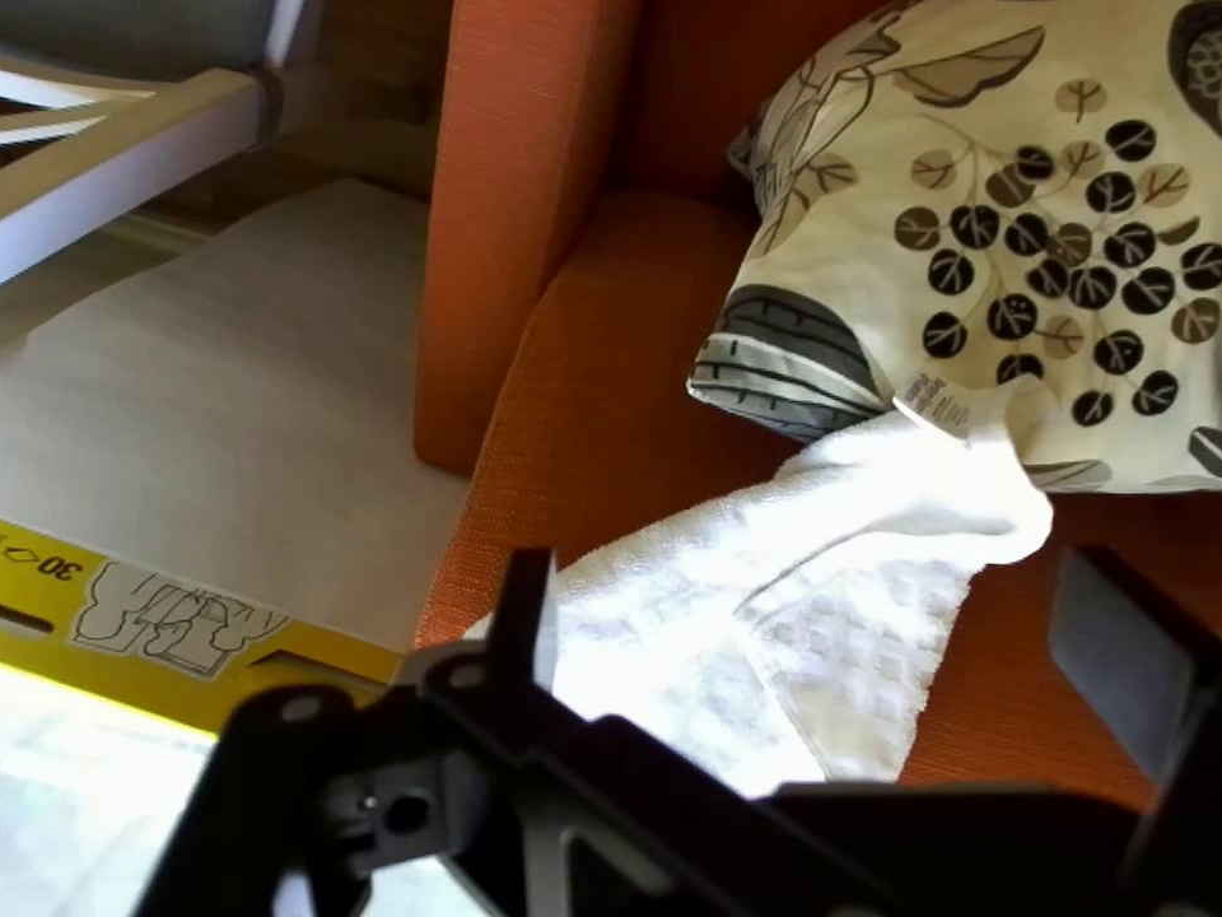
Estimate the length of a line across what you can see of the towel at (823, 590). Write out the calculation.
Physical span ≈ 13.5 cm
Edge pixels: (769, 480), (905, 755)
Span in the image = √((905 − 769)² + (755 − 480)²) = 307 px
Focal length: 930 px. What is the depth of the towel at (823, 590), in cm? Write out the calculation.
Distance from the camera = focal length × physical span / span in the image = 930 × 13.5 / 307 = 40.9 cm
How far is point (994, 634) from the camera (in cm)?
47.2
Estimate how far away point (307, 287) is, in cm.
84.7
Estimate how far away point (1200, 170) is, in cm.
41.6
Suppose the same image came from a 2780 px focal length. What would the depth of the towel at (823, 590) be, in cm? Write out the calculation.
Distance from the camera = focal length × physical span / span in the image = 2780 × 13.5 / 307 = 122.2 cm
